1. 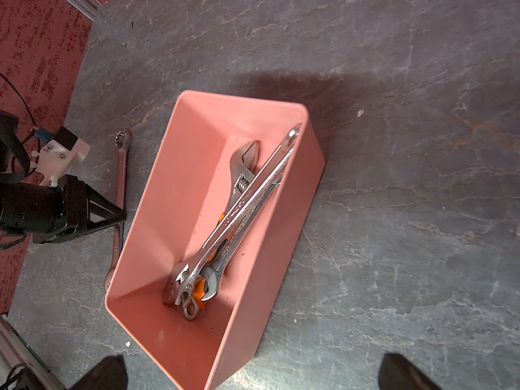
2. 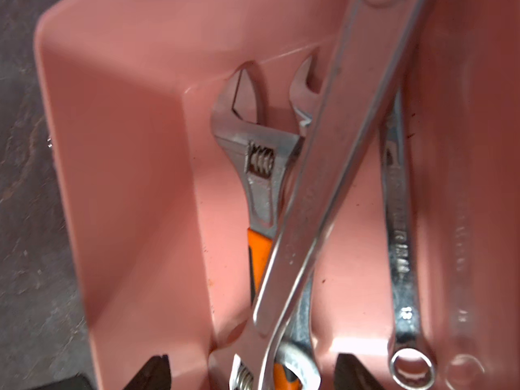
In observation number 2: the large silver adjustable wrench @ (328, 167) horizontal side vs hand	right
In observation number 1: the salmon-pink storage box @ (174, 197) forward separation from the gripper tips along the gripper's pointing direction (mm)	238
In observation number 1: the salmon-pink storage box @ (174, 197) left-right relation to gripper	left
